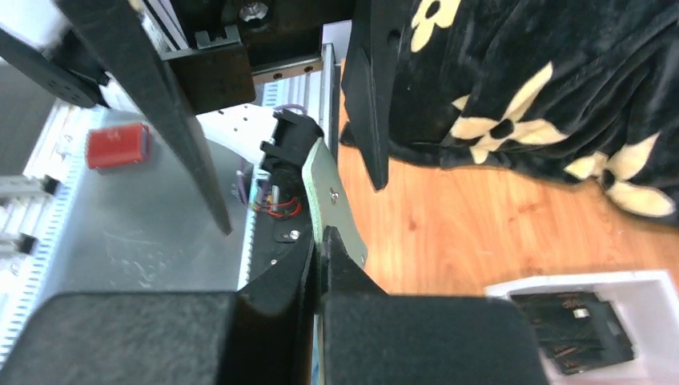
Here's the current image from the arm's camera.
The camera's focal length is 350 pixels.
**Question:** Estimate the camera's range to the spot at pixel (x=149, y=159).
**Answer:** About 0.627 m

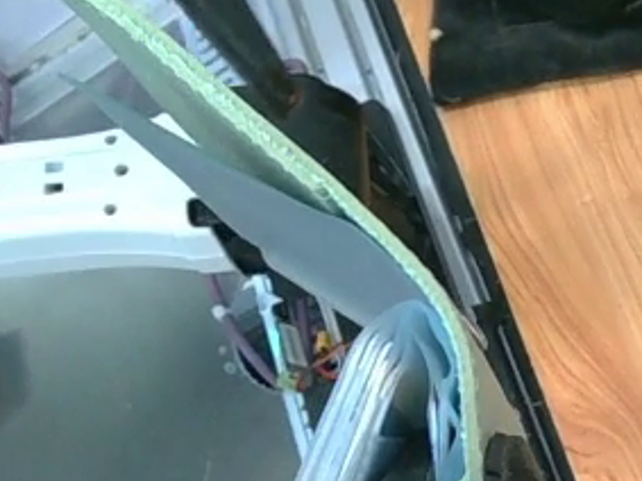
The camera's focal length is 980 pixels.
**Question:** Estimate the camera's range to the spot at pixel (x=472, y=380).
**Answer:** About 0.114 m

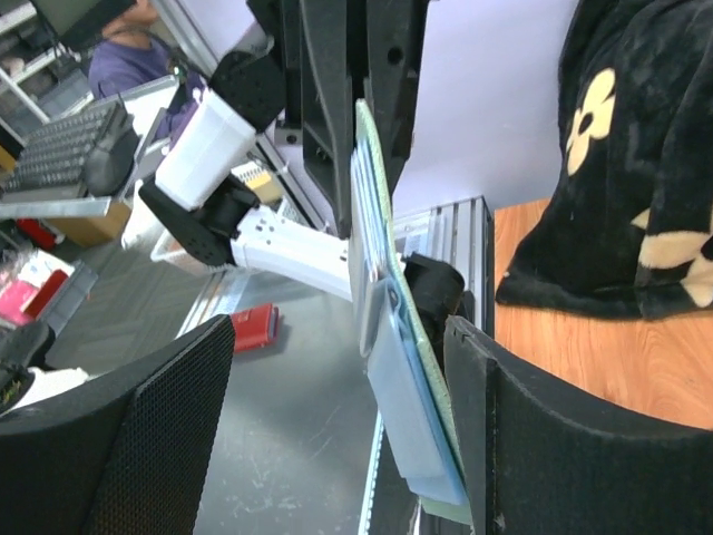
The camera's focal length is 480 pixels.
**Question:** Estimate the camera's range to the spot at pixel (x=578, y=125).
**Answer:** About 0.547 m

